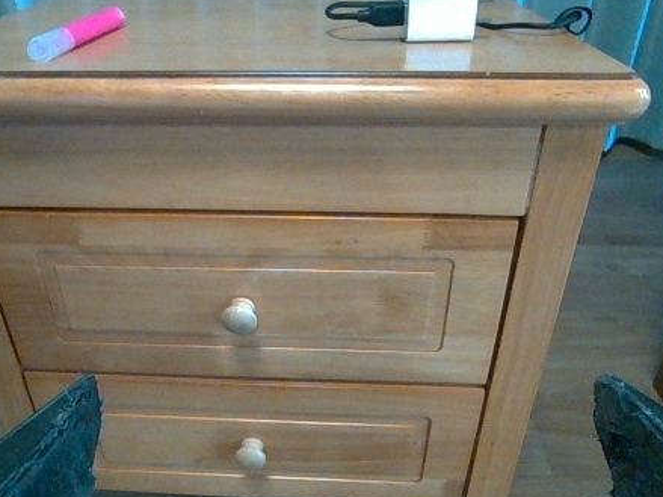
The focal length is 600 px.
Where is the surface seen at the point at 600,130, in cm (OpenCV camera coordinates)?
(15.6, -6.8, 36.1)

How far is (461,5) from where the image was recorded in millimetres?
403

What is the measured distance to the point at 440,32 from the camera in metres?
0.409

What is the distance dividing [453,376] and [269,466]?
0.599 feet

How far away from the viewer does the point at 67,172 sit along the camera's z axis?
1.228 ft

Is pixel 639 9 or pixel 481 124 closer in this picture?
pixel 481 124

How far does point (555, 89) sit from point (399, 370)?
229mm

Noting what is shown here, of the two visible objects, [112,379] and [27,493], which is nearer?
[27,493]

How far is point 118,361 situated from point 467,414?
11.00 inches

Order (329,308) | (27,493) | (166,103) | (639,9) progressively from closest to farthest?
(27,493)
(166,103)
(329,308)
(639,9)

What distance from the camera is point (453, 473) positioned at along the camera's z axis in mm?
524

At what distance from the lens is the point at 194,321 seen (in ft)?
1.439

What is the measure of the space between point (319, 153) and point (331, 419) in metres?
0.233

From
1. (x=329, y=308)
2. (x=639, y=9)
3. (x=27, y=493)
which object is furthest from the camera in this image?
(x=639, y=9)

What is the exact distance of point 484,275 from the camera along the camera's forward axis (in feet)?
1.364

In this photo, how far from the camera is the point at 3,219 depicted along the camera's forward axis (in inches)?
15.49

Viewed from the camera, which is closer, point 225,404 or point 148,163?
point 148,163

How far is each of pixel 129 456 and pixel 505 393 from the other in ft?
1.065

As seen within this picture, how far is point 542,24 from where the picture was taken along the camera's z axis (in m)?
0.439

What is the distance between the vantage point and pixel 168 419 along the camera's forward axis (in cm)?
49.2

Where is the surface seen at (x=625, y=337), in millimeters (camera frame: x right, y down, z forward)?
(436, 133, 919)

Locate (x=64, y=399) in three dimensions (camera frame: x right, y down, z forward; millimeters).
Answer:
(-40, 23, 87)

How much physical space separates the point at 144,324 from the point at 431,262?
0.214 m
